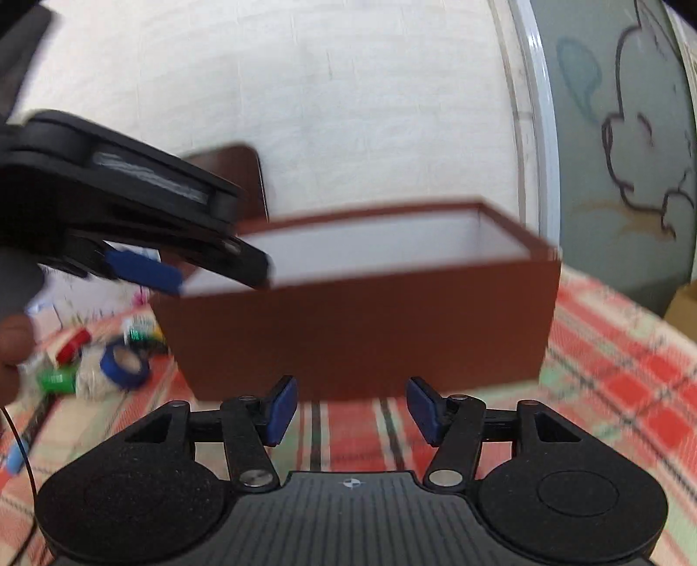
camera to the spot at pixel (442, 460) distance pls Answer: The spot at pixel (442, 460) sits 6.3cm from the camera.
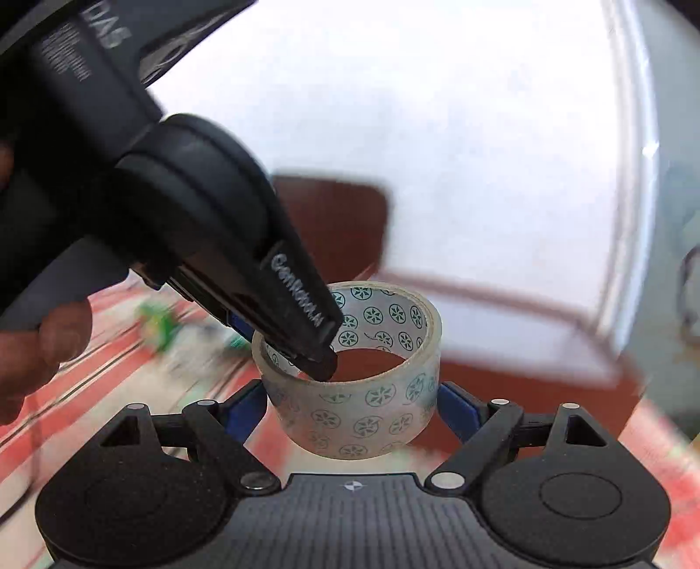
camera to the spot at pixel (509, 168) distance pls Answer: The spot at pixel (509, 168) sits 42.1cm from the camera.
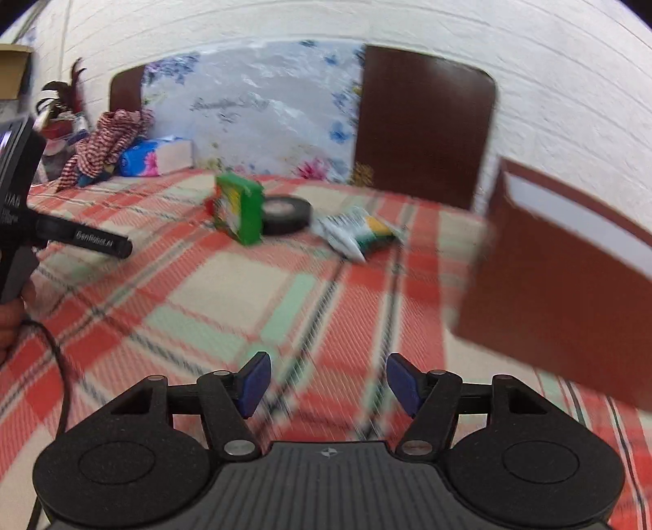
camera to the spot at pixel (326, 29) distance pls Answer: The spot at pixel (326, 29) sits 34.7cm from the camera.
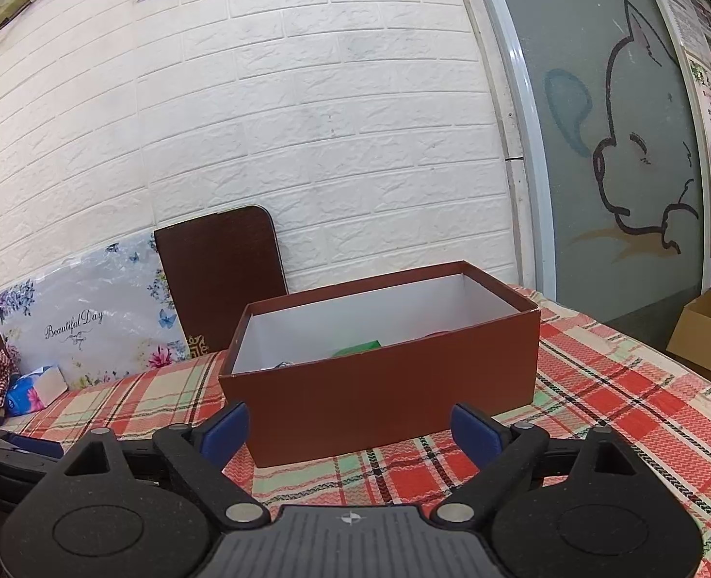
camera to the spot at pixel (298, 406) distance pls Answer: The spot at pixel (298, 406) sits 26.6cm from the camera.
